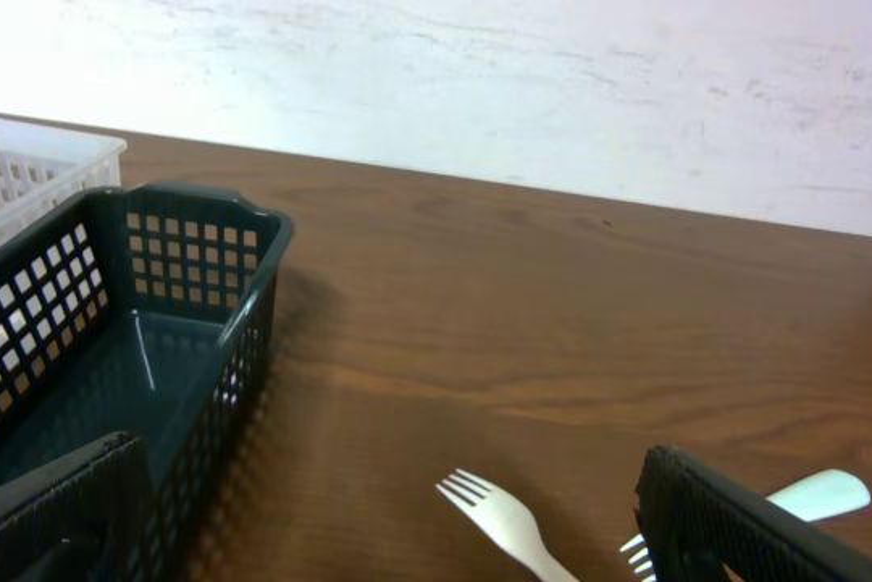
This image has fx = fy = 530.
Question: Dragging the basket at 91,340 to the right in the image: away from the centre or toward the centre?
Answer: toward the centre

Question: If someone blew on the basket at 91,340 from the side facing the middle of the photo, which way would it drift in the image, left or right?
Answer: left

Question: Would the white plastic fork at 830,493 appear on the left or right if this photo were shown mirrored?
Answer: left

